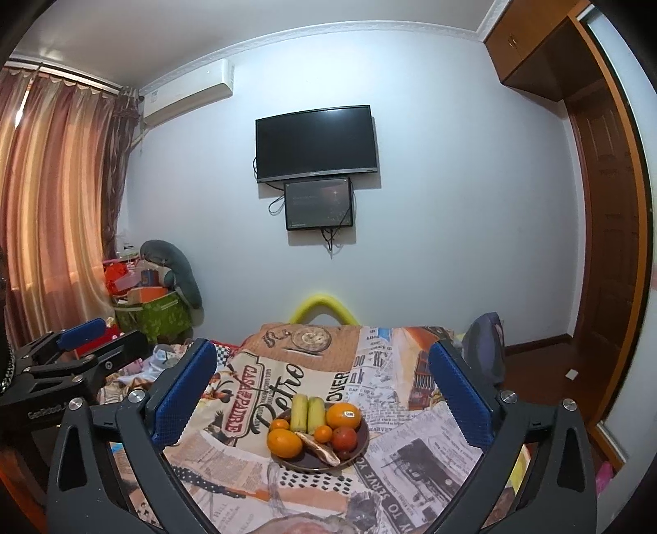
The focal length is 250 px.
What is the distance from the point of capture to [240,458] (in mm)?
362

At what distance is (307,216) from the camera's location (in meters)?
1.439

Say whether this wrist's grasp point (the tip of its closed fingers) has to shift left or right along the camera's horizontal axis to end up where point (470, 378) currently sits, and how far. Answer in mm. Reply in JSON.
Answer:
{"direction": "right", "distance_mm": 61}

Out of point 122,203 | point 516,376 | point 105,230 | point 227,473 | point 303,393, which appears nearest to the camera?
point 227,473

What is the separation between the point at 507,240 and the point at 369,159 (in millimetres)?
1049

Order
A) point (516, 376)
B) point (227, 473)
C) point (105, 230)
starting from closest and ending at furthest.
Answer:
point (227, 473) → point (516, 376) → point (105, 230)

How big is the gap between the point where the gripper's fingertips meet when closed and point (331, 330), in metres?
0.758

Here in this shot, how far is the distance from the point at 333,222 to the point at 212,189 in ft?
2.888

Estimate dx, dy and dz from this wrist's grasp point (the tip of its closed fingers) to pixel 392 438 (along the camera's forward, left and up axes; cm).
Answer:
(27.1, -13.7, -28.5)

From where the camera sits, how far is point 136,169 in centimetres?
165.4

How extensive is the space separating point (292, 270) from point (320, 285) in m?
0.201

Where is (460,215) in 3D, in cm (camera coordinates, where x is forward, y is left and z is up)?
(136.9, -86.1, 34.6)

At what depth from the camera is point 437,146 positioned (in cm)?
131.5

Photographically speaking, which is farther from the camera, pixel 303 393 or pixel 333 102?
pixel 333 102

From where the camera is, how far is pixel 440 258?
1435 millimetres

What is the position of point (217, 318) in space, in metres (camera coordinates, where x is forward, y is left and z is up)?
(1.736, 0.762, -0.340)

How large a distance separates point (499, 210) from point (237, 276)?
180.3 cm

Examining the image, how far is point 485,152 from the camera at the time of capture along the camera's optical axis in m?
1.261

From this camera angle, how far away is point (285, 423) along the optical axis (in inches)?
16.73

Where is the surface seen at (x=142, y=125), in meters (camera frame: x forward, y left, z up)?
(1.570, 1.605, 1.321)

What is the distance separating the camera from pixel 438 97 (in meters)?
1.240

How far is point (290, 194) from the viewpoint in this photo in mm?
1433

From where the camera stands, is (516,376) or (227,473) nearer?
(227,473)

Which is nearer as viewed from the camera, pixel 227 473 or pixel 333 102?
pixel 227 473

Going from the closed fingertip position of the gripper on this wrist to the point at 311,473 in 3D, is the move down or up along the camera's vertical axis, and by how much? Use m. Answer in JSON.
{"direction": "down", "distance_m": 0.306}

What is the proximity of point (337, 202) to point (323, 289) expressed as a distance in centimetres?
54.3

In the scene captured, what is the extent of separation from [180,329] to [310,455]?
5.096ft
